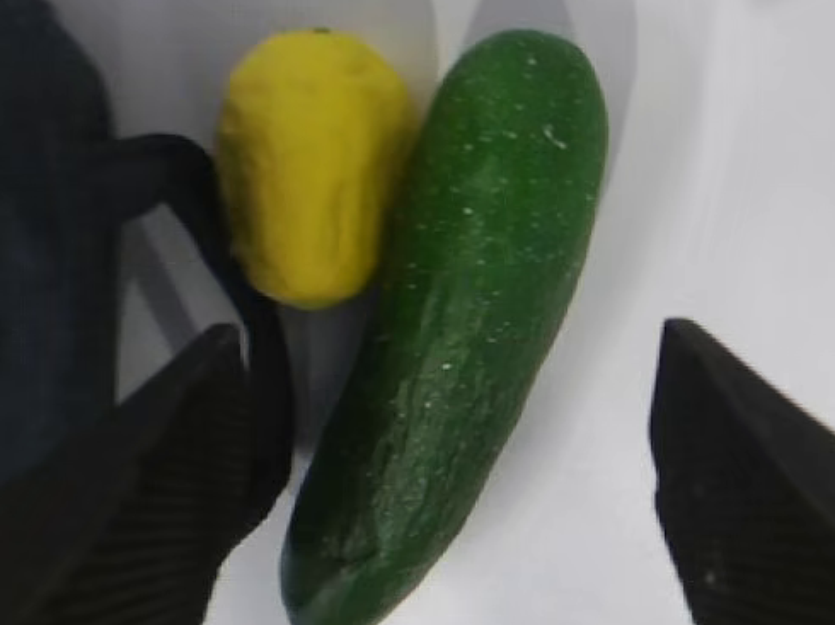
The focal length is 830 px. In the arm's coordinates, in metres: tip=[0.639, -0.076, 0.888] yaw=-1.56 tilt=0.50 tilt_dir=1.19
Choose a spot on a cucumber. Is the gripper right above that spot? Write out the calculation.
Cucumber: pixel (495, 210)
Spot straight below the gripper: (589, 246)
Error right in the picture ≈ -0.018 m
Error up in the picture ≈ 0.009 m
Picture right, in the arm's axes = (cos(yaw), sin(yaw)) = (cos(-1.56), sin(-1.56)) = (0.011, -1.000)
Picture up, in the arm's axes = (-sin(yaw), cos(yaw)) = (1.000, 0.011)
Move = error right * picture right + error up * picture up = -0.018 * (0.011, -1.000) + 0.009 * (1.000, 0.011) = (0.009, 0.018) m
Target = tip + move = (0.639, -0.076) + (0.009, 0.018) = (0.648, -0.058) m
Distance to move = sqrt(0.009^2 + 0.018^2) = 0.02012 m
Lined up (within 0.02 m)? 0.02012 >= 0.02, so no
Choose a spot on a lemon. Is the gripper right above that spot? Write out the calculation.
Lemon: pixel (317, 128)
Spot straight below the gripper: (589, 246)
Error right in the picture ≈ -0.063 m
Error up in the picture ≈ 0.025 m
Picture right, in the arm's axes = (cos(yaw), sin(yaw)) = (cos(-1.56), sin(-1.56)) = (0.011, -1.000)
Picture up, in the arm's axes = (-sin(yaw), cos(yaw)) = (1.000, 0.011)
Move = error right * picture right + error up * picture up = -0.063 * (0.011, -1.000) + 0.025 * (1.000, 0.011) = (0.024, 0.063) m
Target = tip + move = (0.639, -0.076) + (0.024, 0.063) = (0.663, -0.013) m
Distance to move = sqrt(0.024^2 + 0.063^2) = 0.067 m
Lined up (within 0.02 m)? 0.067 >= 0.02, so no
